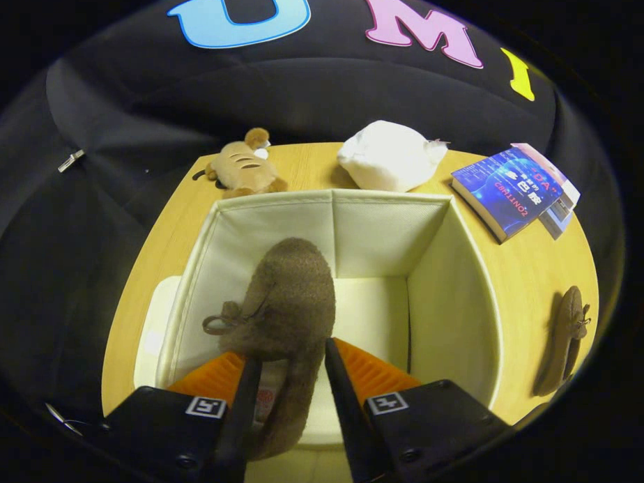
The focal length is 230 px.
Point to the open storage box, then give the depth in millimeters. (454,297), 150 mm
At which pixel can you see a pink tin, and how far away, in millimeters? I can't find the pink tin in this picture.
